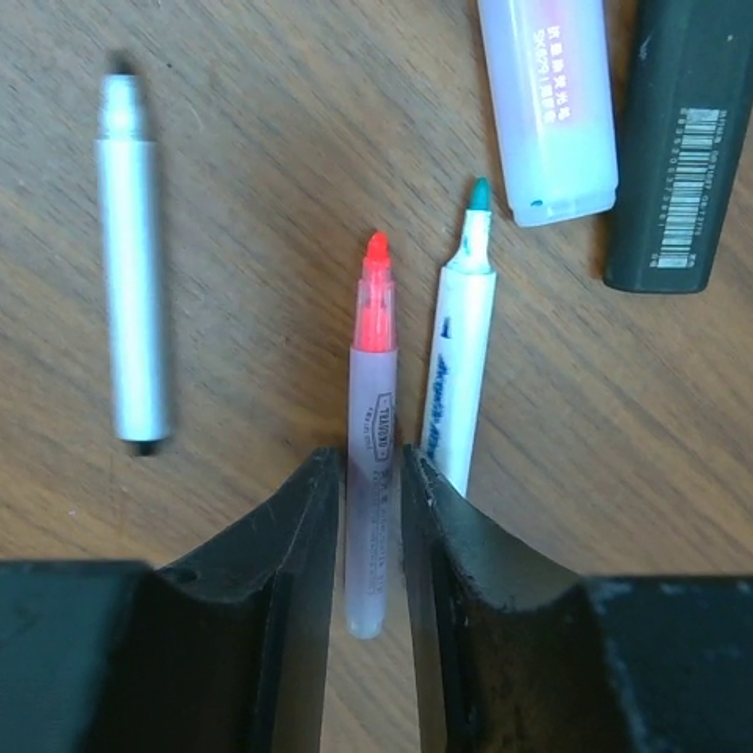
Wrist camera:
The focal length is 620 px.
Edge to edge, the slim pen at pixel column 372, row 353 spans 0.011 metres.
